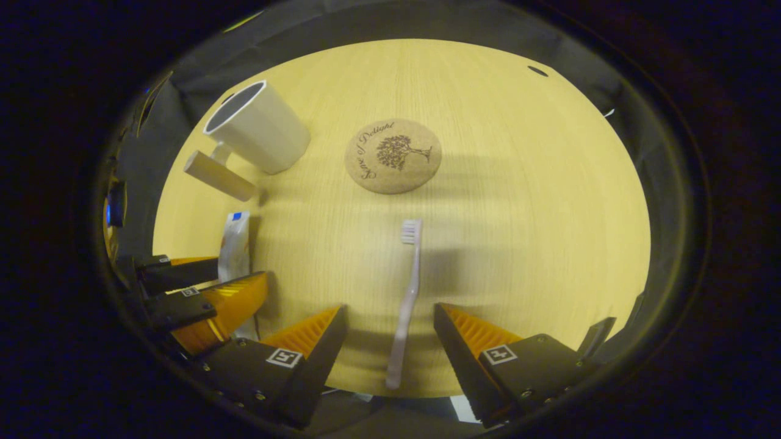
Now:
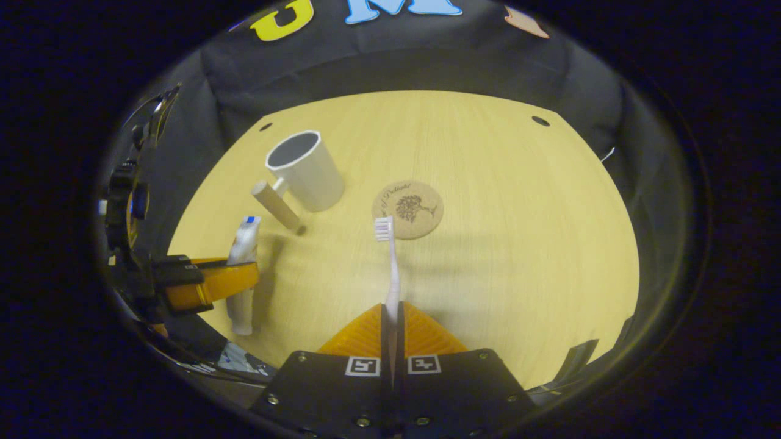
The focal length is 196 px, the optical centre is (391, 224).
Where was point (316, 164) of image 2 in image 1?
[265, 111]
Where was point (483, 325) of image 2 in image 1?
[506, 302]
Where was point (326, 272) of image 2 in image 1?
[297, 249]
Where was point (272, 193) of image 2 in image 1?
[209, 162]
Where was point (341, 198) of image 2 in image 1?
[307, 151]
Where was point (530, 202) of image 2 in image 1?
[544, 146]
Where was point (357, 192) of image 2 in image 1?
[326, 142]
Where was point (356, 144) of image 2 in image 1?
[323, 91]
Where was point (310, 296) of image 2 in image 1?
[284, 282]
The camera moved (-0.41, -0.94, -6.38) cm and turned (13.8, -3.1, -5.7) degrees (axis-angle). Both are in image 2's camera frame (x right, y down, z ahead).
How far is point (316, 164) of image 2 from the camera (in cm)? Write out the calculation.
Same point in image 1: (265, 111)
Lens distortion: too large to triangulate
Estimated depth ~ 20.7 cm
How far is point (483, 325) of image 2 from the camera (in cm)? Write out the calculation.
Same point in image 1: (506, 302)
Lens distortion: too large to triangulate
Estimated depth ~ 17.3 cm
